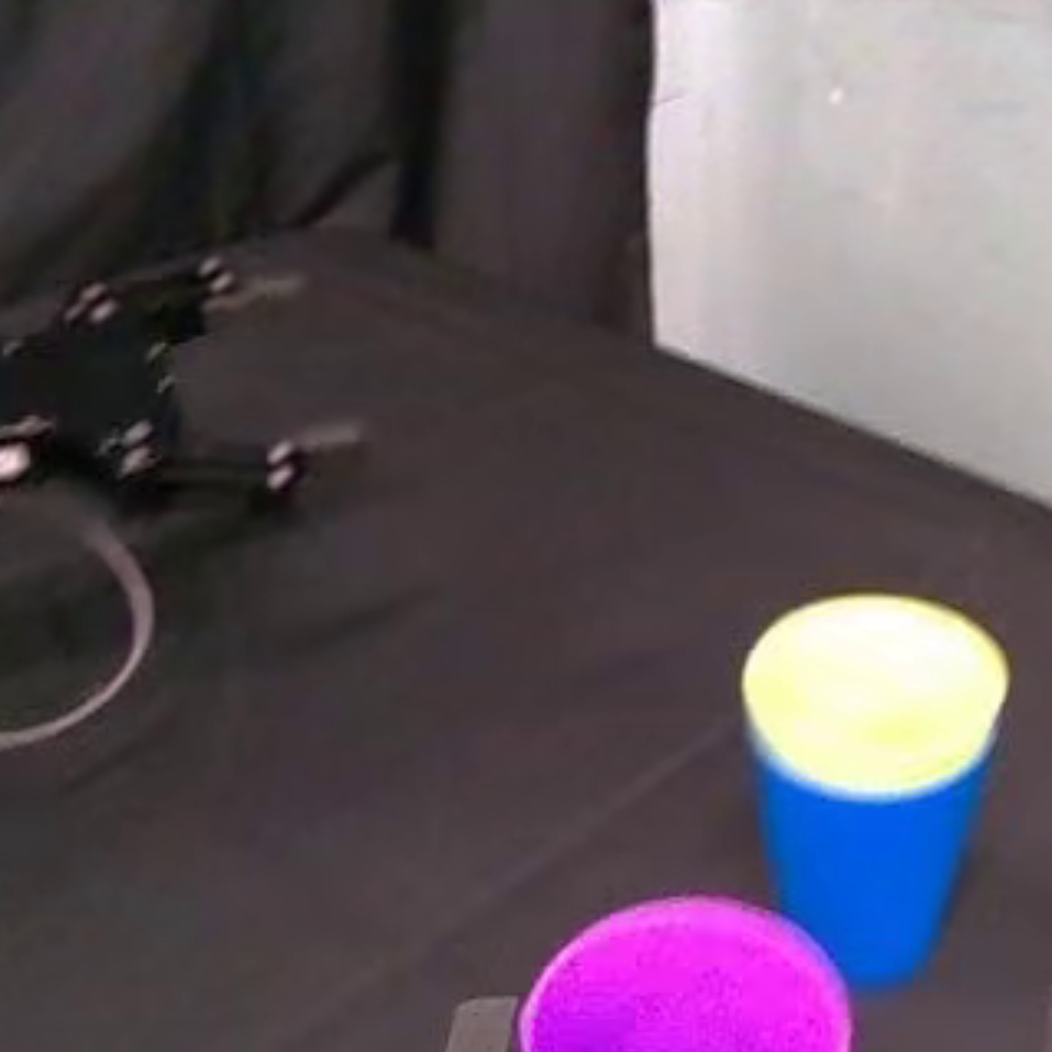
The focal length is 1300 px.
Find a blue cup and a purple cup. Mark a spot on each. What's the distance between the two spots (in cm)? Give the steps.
Blue cup: pixel (868, 694), depth ≈ 32.1 cm
Purple cup: pixel (684, 1033), depth ≈ 29.4 cm
Offset in the image plane ≈ 8.8 cm
Depth offset = 32.1 − 29.4 = 2.7 cm
Total distance = √(offset in the image plane² + depth offset²) = √(8.8² + 2.7²) = 9.2 cm
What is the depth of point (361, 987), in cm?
36.5
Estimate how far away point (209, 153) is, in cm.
81.9
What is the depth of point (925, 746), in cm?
30.3
